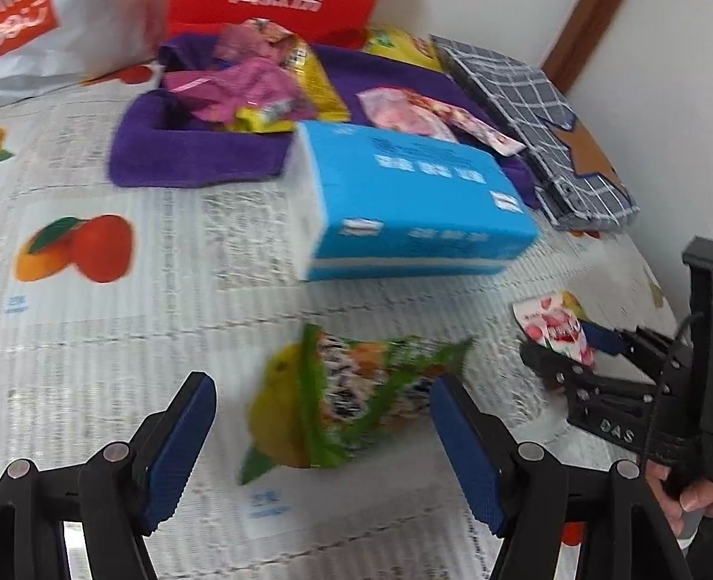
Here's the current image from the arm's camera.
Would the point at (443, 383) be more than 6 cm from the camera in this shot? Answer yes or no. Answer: Yes.
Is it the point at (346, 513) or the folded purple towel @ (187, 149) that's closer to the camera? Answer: The point at (346, 513).
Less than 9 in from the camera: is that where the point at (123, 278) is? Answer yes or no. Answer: Yes.
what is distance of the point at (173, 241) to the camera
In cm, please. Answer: 19.4 cm.
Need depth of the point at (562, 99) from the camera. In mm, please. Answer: 486 mm.
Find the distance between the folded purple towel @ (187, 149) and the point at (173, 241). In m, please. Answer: 0.060 m.
